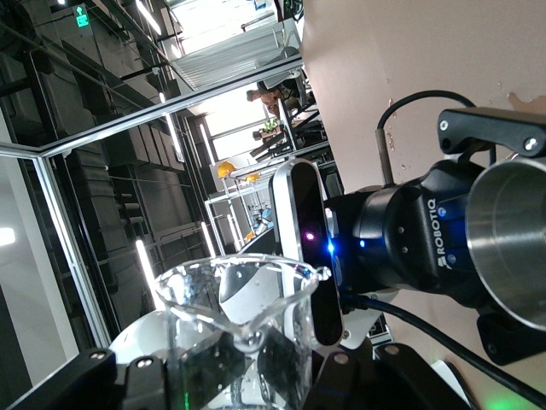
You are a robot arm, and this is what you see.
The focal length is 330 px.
The steel cup at [514, 243] has a depth from the camera of 0.146 metres.
Seen from the camera, the point at [90, 297] lies at a depth of 1.352 metres.
The depth of the point at [344, 273] is 0.206 metres.
When the point at [479, 237] and the point at [427, 58] are compared by distance to the camera, the closer is the point at [479, 237].
In camera coordinates, the point at [37, 161] has a depth of 1.320 metres.
The vector from the point at [479, 237] to the steel cup at [514, 243] has a length of 0.014 metres.
